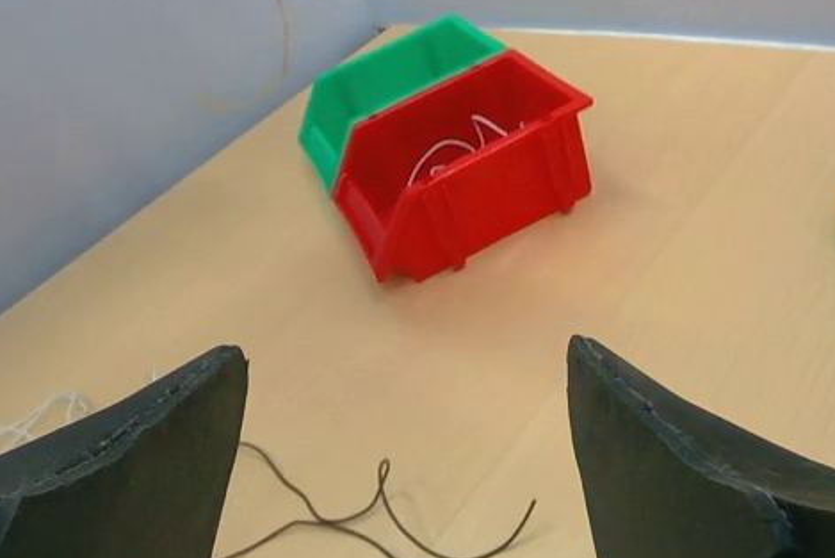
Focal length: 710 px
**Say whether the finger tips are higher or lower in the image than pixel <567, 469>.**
higher

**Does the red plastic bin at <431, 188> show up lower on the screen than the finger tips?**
no

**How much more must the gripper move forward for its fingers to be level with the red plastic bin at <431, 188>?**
approximately 24.4 cm

